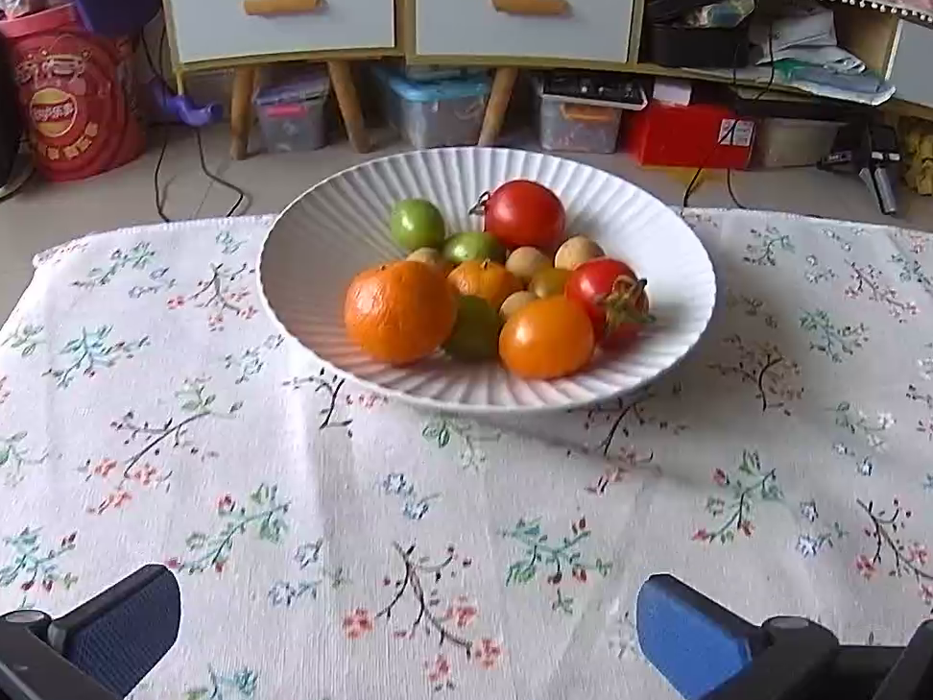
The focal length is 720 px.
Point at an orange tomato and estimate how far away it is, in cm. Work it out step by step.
Position in the image: (550, 341)
Endpoints: (500, 337), (594, 337)
Size in pixels = 594 - 500 = 94 px
Actual size: about 3.6 cm
Distance from the camera = focal length * actual size / size in pixels = 720 * 3.6 / 94 = 27.6 cm
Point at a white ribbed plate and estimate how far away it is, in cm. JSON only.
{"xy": [331, 232], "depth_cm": 34.7}
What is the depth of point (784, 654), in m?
0.082
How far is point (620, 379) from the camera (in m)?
0.257
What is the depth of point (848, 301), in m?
0.365
